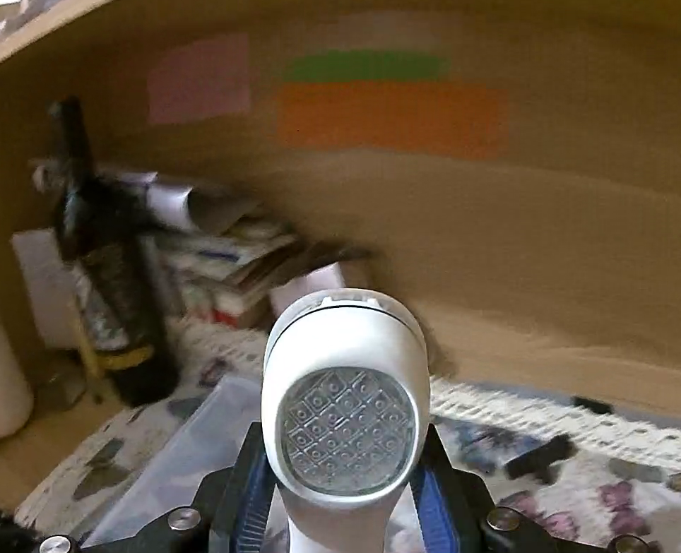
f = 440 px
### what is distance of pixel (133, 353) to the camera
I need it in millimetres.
Depth: 355 mm.

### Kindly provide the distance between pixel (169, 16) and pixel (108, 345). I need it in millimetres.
My estimate is 275 mm.

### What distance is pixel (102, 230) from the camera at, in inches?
Roughly 12.5 in from the viewpoint.

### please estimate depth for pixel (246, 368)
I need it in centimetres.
38.4 cm.

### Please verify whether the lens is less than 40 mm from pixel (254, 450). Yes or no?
no

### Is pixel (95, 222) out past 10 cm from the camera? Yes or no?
yes

